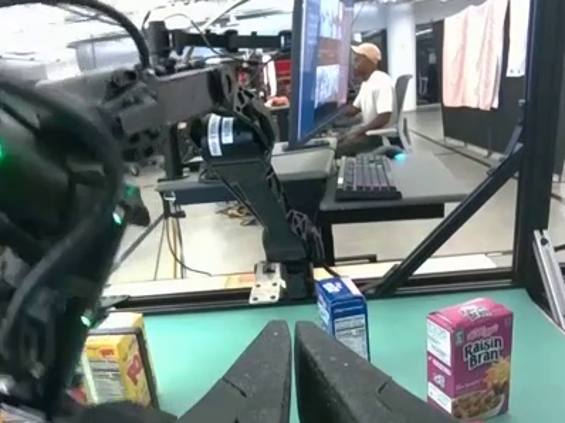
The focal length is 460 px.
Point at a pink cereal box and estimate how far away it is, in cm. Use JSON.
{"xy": [470, 327], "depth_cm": 44.6}
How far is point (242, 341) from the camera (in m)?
0.696
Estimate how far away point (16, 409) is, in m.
0.227
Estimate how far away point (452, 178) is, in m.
1.239
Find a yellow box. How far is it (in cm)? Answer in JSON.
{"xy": [121, 376], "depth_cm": 51.5}
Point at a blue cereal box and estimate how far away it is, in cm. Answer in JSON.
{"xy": [341, 300], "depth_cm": 52.6}
